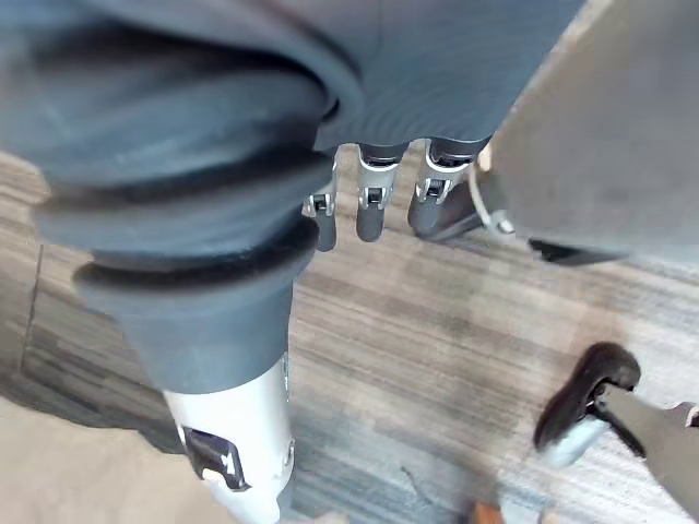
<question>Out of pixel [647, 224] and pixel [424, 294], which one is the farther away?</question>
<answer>pixel [424, 294]</answer>
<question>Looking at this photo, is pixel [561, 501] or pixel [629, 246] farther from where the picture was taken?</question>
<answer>pixel [561, 501]</answer>
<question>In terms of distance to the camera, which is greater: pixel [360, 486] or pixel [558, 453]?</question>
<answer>pixel [360, 486]</answer>
